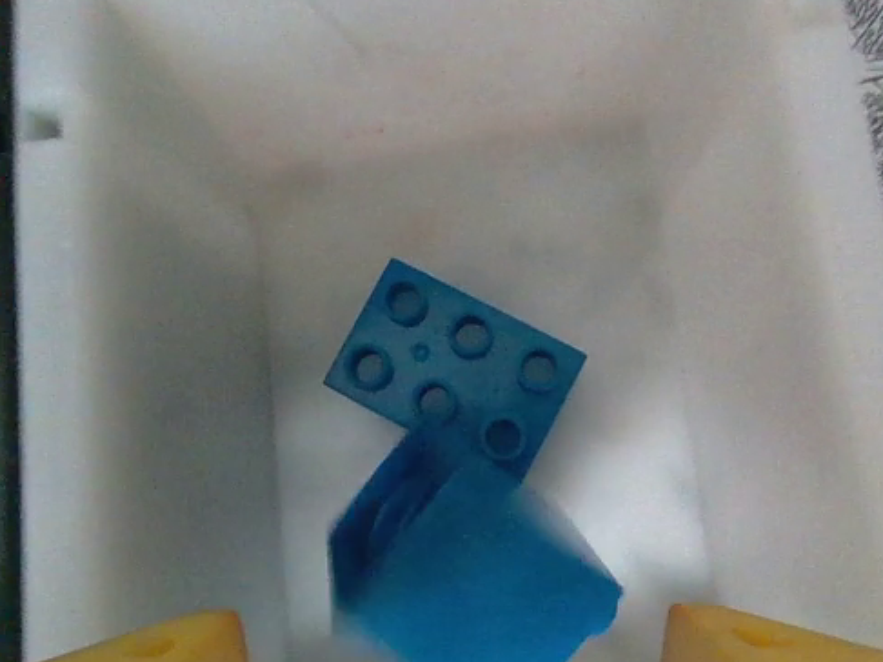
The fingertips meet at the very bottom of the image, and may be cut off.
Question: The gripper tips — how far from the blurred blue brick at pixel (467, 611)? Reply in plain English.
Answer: It measures 2.7 cm.

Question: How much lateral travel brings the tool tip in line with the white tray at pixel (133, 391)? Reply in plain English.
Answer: 5.1 cm to the left, approximately.

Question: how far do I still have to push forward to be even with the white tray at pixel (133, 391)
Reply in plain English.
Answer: Still 3.1 cm.

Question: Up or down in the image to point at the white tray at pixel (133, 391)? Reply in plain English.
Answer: That's a move up.

